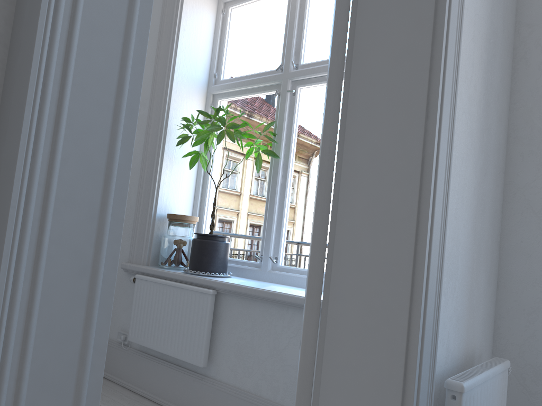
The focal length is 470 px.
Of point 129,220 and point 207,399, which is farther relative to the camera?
point 129,220

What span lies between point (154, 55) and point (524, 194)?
96.9 inches

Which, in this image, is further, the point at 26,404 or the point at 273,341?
the point at 273,341

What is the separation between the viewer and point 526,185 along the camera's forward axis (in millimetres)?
1641

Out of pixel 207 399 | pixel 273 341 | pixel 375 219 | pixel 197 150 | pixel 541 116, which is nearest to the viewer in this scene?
pixel 375 219

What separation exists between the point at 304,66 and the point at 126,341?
6.54 feet

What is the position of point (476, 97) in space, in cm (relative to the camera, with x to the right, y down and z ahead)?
(61, -33, 140)

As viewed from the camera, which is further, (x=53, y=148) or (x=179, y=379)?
(x=179, y=379)

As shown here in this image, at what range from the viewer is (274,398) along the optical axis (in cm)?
219

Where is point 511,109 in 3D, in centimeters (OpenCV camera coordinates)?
(87, -36, 171)

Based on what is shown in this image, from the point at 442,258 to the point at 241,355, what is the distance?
4.97 feet

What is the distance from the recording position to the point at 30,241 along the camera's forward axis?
37 cm

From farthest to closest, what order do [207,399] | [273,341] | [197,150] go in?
[197,150]
[207,399]
[273,341]

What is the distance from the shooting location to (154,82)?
10.2 feet

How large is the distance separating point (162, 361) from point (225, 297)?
0.61 meters

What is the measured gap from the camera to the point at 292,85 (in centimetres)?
281

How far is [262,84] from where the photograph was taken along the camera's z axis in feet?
9.63

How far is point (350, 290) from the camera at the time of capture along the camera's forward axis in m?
1.11

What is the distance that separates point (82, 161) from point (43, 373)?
176 millimetres

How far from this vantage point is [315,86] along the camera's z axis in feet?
8.97

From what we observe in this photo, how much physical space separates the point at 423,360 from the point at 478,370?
1.07 ft

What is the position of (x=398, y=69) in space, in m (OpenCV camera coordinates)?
(0.30, -0.32, 1.10)

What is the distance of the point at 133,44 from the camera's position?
0.43 meters
